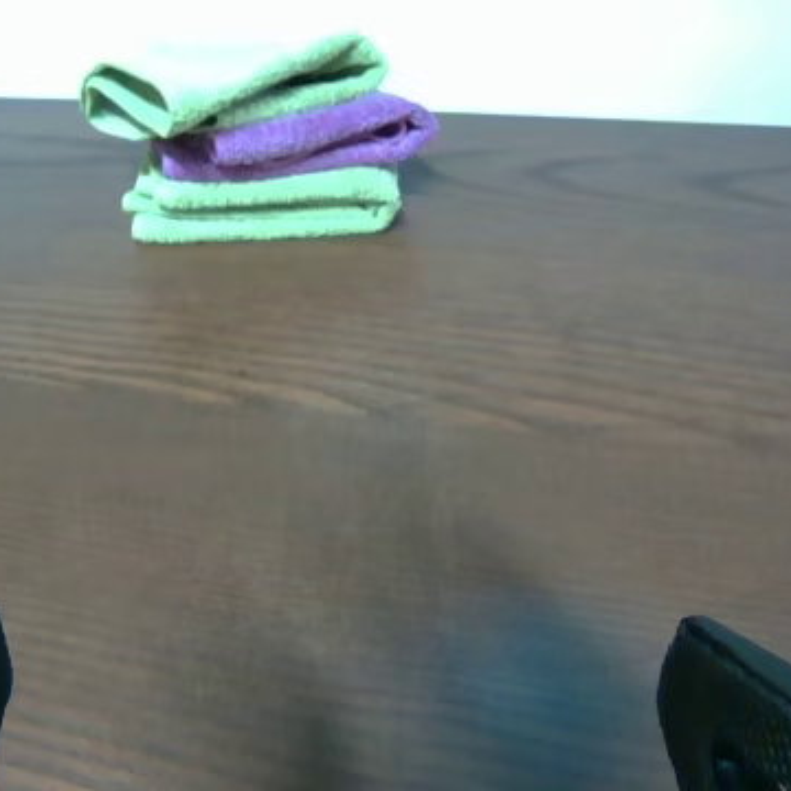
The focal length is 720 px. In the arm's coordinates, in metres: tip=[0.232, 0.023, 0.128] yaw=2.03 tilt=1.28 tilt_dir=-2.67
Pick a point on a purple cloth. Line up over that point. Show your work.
Purple cloth: pixel (374, 130)
Where the gripper would land: below the picture
Offset right in the picture ≈ 0.025 m
Offset up in the picture ≈ 0.366 m
Picture right, in the arm's axes = (cos(yaw), sin(yaw)) = (cos(2.03), sin(2.03)) = (-0.443, 0.896)
Picture up, in the arm's axes = (-sin(yaw), cos(yaw)) = (-0.896, -0.443)
Move = offset right × picture right + offset up × picture up = 0.025 × (-0.443, 0.896) + 0.366 × (-0.896, -0.443) = (-0.339, -0.140) m
New position = tip + move = (0.232, 0.023) + (-0.339, -0.140) = (-0.107, -0.117) m
Distance to move = √((-0.339)² + (-0.140)²) = 0.367 m
Already lined up (within 0.02 m)? 0.367 ≥ 0.02, so no
